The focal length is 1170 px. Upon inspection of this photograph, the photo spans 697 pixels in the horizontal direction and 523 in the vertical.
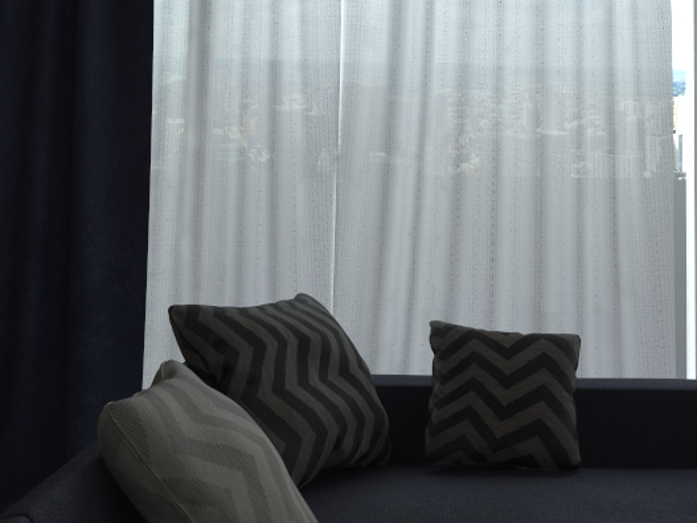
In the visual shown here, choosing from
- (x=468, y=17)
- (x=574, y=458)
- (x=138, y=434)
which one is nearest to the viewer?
(x=138, y=434)

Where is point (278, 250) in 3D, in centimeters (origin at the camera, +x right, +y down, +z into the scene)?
(-22, -4, 384)

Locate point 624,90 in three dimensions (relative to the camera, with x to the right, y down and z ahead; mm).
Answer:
(921, -560, 3814)

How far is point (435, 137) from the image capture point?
3.87 m

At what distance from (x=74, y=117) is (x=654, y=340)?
6.58ft

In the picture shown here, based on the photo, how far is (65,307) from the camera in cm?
391

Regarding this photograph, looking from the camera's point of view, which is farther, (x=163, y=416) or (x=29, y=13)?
(x=29, y=13)

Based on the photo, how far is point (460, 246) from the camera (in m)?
3.82

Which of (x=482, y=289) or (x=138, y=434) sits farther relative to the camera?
(x=482, y=289)

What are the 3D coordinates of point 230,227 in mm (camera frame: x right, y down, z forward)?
(-383, -116, 3904)

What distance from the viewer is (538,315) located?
3.81m

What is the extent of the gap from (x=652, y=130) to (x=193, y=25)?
5.14 ft

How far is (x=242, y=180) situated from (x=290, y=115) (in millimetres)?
263

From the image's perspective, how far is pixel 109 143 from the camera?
3833mm

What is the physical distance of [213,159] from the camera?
3.87m

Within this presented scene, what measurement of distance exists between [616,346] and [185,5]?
71.2 inches

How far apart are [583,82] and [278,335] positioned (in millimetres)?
1494

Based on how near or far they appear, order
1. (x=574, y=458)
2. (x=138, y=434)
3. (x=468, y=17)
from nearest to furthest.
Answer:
(x=138, y=434) < (x=574, y=458) < (x=468, y=17)

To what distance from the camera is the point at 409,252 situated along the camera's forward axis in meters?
3.85

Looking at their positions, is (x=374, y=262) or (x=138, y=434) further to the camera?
(x=374, y=262)

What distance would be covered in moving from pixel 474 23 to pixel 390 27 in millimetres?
277

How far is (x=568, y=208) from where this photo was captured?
3837mm

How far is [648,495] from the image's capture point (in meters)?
2.75
